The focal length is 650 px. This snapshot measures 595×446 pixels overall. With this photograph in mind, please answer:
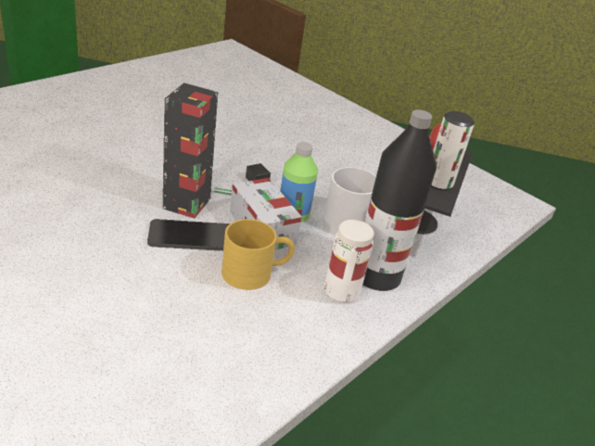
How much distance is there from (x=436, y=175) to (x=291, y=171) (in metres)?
0.260

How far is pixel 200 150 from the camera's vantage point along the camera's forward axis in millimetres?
1114

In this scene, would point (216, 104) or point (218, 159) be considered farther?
point (218, 159)

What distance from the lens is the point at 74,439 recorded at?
0.789m

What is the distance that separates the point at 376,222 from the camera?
3.375 feet

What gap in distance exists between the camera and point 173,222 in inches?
45.58

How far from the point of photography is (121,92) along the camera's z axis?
1554 millimetres

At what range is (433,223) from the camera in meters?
1.272

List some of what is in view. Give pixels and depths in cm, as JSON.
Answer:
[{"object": "can", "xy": [450, 147], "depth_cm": 110.8}, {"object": "box", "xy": [188, 148], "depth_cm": 110.9}, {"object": "bottle", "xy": [300, 180], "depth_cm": 116.8}, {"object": "block", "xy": [257, 172], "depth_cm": 129.0}]

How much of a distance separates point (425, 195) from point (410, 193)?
34mm

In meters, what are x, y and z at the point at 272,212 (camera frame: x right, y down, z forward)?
(-0.043, -0.018, 1.126)

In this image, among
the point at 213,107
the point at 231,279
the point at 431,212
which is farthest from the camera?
the point at 431,212

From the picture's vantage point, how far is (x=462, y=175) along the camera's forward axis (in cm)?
121.5

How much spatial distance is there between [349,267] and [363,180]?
268mm

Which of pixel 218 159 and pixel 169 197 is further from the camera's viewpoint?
pixel 218 159

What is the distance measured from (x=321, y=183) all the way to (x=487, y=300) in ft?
4.514

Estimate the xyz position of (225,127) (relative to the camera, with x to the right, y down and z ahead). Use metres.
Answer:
(-0.164, -0.218, 1.488)

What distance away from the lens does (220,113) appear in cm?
153.9
